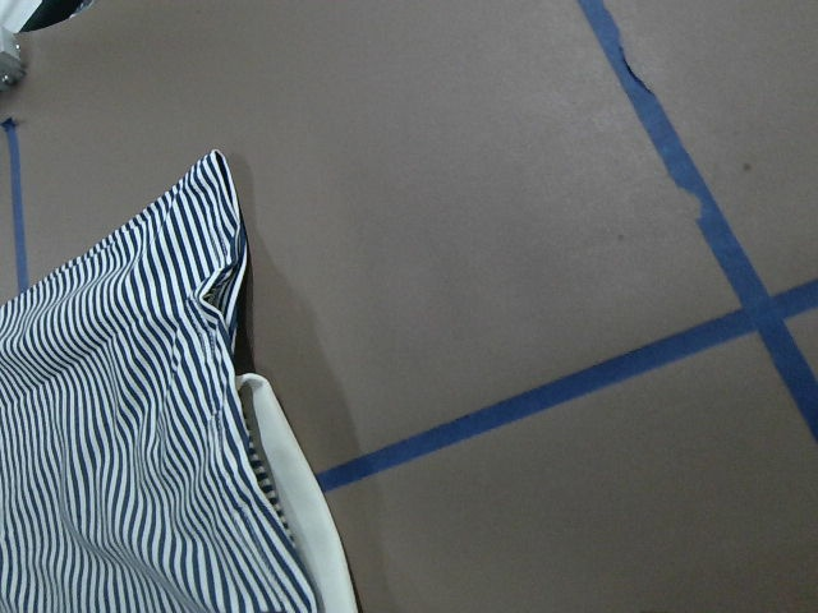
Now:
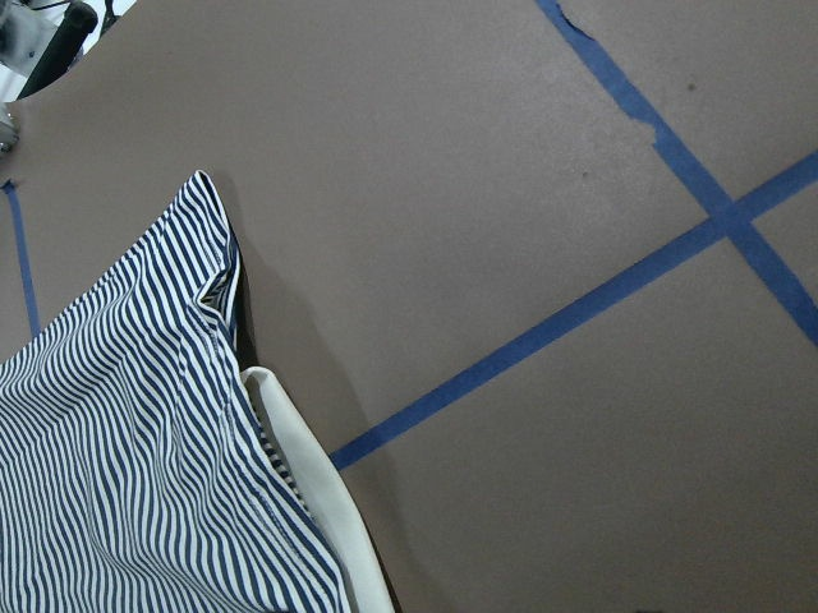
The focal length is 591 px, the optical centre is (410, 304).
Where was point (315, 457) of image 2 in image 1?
[301, 476]
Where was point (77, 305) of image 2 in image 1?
[70, 268]
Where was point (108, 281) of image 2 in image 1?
[105, 249]
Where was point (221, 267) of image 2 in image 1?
[227, 261]
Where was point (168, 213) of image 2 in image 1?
[176, 190]
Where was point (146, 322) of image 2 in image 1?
[141, 304]
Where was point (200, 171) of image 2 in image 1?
[216, 151]
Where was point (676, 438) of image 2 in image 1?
[673, 527]
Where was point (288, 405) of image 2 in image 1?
[281, 418]
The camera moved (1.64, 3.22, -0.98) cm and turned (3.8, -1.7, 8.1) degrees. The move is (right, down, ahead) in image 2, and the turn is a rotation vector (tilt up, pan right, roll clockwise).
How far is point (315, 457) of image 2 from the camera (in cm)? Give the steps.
Match in image 1: (301, 476)
Lens distortion: small
Without the rotation = (301, 476) rotated by (-3.8, 1.7, -8.1) degrees = (345, 531)
Parallax in y = 531 - 457 = 74 px
Pixels from centre = 531 - 304 = 227 px
Depth = (focal length * move down - pixels from centre * move ahead) / parallax = (591 * 3.22 - 227 * (-0.98)) / 74 = (1903.02 - (-222.46)) / 74 = 2125.48 / 74 = 28.7 cm
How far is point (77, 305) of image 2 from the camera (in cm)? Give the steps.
Match in image 1: (70, 268)
Lens distortion: small
Without the rotation = (70, 268) rotated by (-3.8, 1.7, -8.1) degrees = (94, 354)
Parallax in y = 354 - 305 = 49 px
Pixels from centre = 354 - 304 = 50 px
Depth = (focal length * move down - pixels from centre * move ahead) / parallax = (591 * 3.22 - 50 * (-0.98)) / 49 = (1903.02 - (-49)) / 49 = 1952.02 / 49 = 39.8 cm
